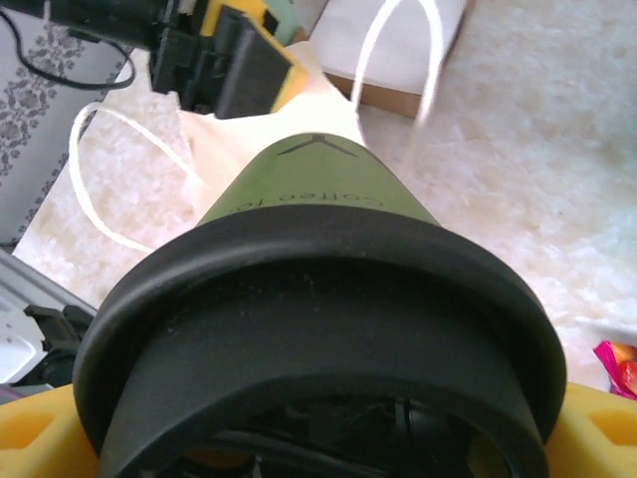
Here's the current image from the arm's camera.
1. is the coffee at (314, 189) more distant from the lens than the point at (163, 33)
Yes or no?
No
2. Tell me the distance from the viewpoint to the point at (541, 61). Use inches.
Close to 20.5 inches.
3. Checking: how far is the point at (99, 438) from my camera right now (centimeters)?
The depth is 7.9 centimeters.
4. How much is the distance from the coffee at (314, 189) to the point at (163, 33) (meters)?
About 0.198 meters, straight-line.
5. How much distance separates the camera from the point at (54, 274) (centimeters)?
Around 62.5 centimeters.
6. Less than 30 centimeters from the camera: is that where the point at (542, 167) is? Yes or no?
No
